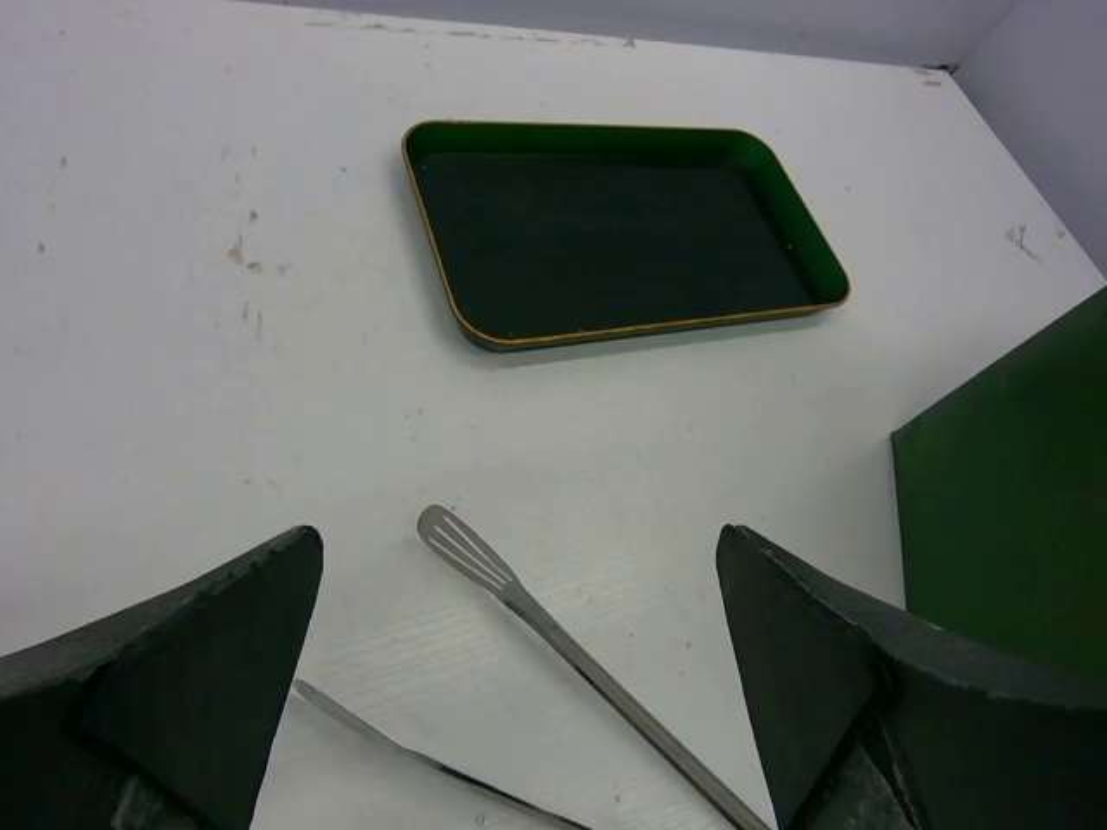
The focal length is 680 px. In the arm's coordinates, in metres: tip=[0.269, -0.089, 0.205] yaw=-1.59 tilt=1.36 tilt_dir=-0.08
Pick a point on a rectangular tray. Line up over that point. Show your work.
Rectangular tray: pixel (575, 232)
Going straight down, the gripper lands at: (425, 670)
Gap right in the picture ~ 0.075 m
Gap up in the picture ~ 0.295 m
Picture right, in the arm's axes = (cos(yaw), sin(yaw)) = (cos(-1.59), sin(-1.59)) = (-0.019, -1.000)
Picture up, in the arm's axes = (-sin(yaw), cos(yaw)) = (1.000, -0.019)
Move = gap right * picture right + gap up * picture up = 0.075 * (-0.019, -1.000) + 0.295 * (1.000, -0.019) = (0.294, -0.081) m
Goal = tip + move = (0.269, -0.089) + (0.294, -0.081) = (0.563, -0.170) m
Distance to move = sqrt(0.294**2 + (-0.081)**2) = 0.305 m
Lined up to begin with (within 0.02 m)? 0.305 >= 0.02, so no
